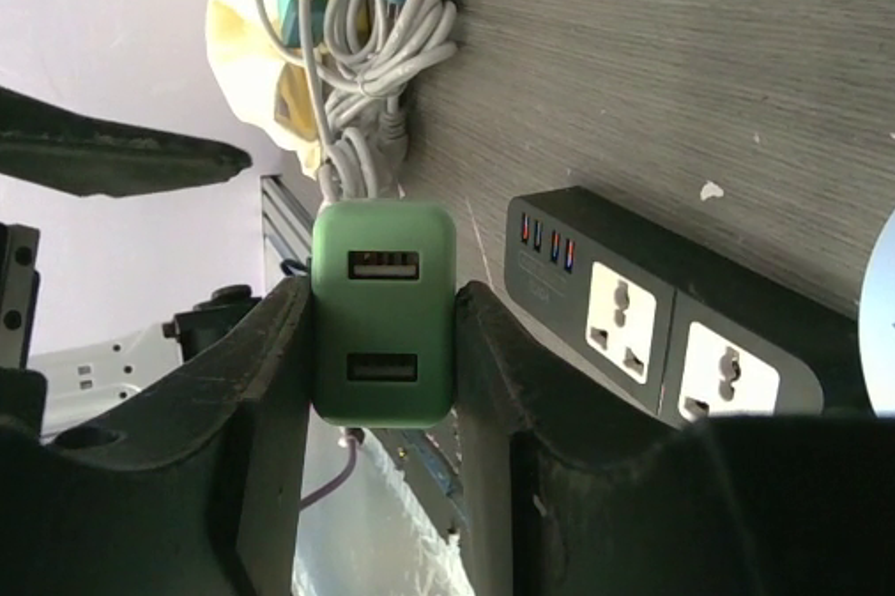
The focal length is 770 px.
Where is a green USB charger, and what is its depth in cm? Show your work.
Position in the image: (382, 241)
Edge pixels: (382, 200), (382, 425)
Size in the image = 425 − 200 = 225 px
True size ≈ 3.9 cm
Depth = focal length × true size / size in the image = 770 × 3.9 / 225 = 13.3 cm
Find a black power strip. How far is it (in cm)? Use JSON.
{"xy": [701, 335], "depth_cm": 23.0}
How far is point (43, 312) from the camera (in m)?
0.865
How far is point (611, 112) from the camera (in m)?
0.304
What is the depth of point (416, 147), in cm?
49.0
